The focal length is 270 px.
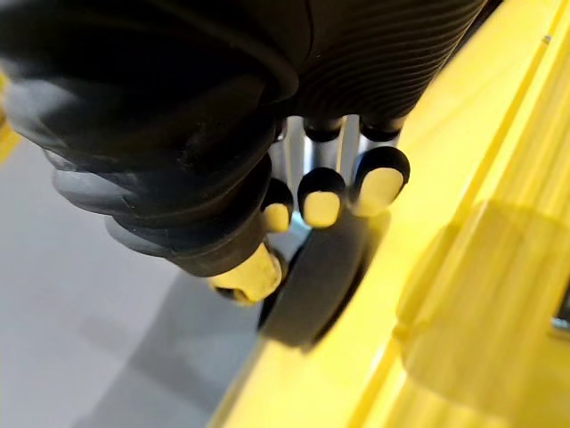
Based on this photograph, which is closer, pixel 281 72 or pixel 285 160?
pixel 281 72

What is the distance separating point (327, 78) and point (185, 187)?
0.049 metres

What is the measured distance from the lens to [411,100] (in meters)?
0.086

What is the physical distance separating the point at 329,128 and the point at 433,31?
58 mm

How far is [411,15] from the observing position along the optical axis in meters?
0.064

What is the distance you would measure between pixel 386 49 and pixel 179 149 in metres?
0.055

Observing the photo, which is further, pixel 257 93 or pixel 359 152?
pixel 359 152

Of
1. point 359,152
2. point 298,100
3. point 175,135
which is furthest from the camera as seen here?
point 359,152

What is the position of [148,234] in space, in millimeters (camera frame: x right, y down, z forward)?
(-39, 3, 80)

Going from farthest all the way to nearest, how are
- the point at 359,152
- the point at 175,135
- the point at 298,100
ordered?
the point at 359,152 > the point at 298,100 > the point at 175,135

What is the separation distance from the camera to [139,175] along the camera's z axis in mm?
61

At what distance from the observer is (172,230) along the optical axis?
0.262 ft

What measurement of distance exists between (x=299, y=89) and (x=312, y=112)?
0.012 m

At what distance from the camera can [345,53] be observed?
6.6cm

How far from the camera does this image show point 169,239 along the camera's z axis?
0.082 meters

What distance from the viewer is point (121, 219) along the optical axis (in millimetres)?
76

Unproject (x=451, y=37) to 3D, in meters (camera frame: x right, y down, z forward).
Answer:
(0.044, -0.047, 0.067)

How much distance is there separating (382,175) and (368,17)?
6.1 cm

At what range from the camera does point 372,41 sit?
63 mm

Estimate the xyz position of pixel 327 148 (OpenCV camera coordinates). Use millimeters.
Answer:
(23, -36, 125)

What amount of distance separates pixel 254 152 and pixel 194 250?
0.036m

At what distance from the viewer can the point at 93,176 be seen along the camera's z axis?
0.062 metres
